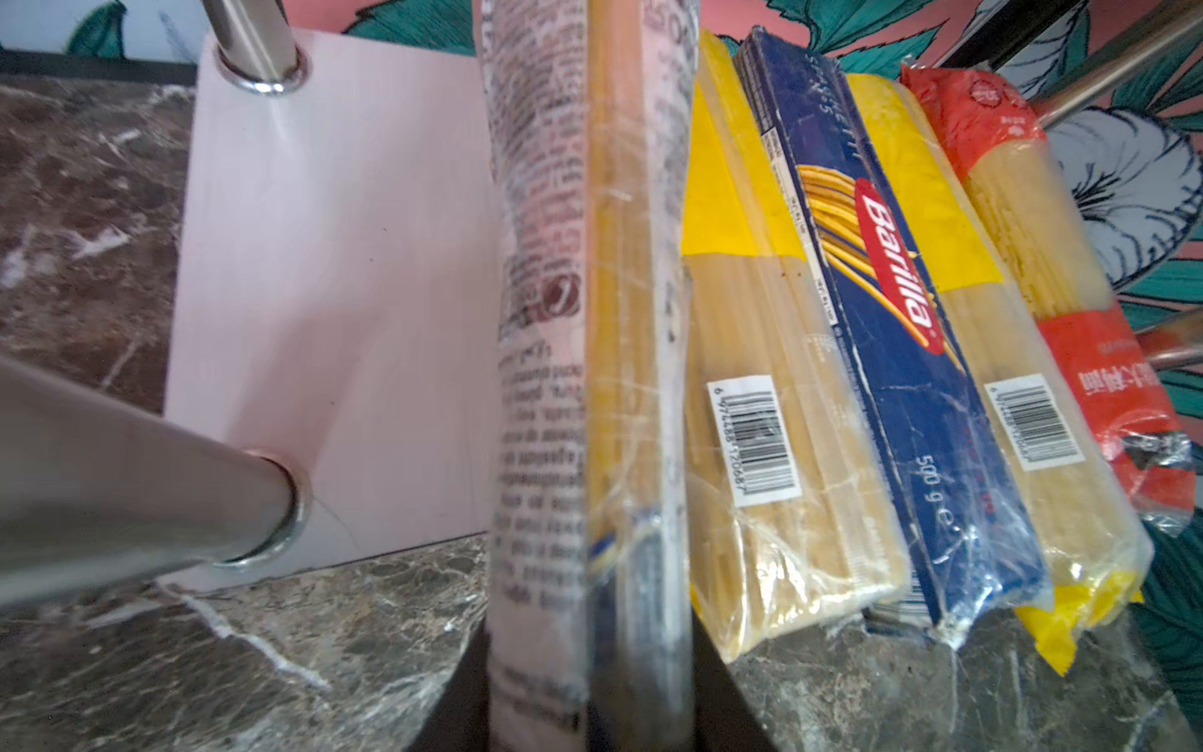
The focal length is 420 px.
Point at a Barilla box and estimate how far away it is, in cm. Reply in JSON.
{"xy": [971, 536], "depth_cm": 15.0}
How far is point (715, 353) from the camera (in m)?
0.15
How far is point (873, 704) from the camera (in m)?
0.23
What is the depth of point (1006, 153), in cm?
26.0
